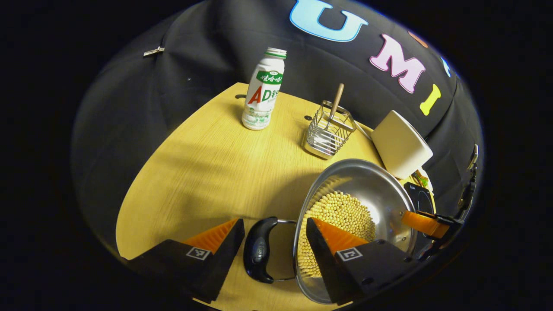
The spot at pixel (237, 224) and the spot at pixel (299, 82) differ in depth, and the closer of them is the spot at pixel (237, 224).
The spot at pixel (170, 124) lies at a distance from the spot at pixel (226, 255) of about 68 centimeters.
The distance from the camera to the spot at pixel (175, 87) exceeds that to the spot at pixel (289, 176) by 16 centimeters.
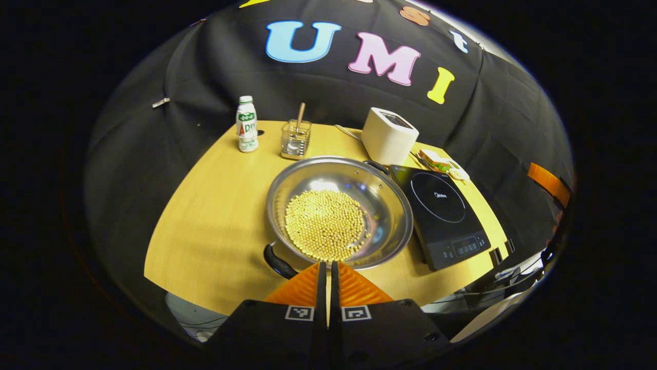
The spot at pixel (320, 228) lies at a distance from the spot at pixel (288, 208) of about 8 centimeters.
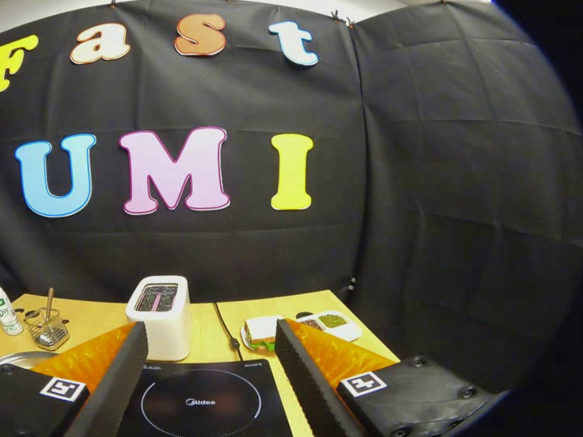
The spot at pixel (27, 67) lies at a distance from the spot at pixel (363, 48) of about 145 centimeters.
